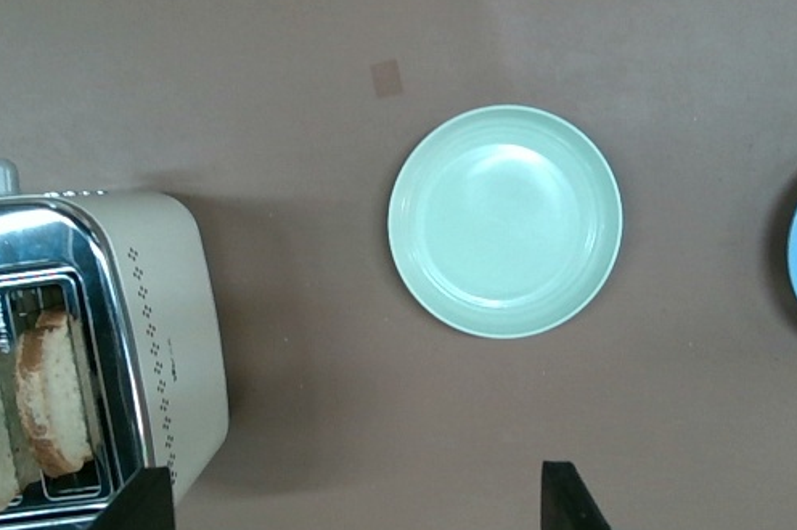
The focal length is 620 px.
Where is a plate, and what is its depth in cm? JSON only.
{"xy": [503, 211], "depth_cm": 54.6}
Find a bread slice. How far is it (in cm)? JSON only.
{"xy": [50, 403], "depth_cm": 35.6}
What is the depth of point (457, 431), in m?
0.576
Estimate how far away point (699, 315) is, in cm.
56.0
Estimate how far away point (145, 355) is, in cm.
40.7
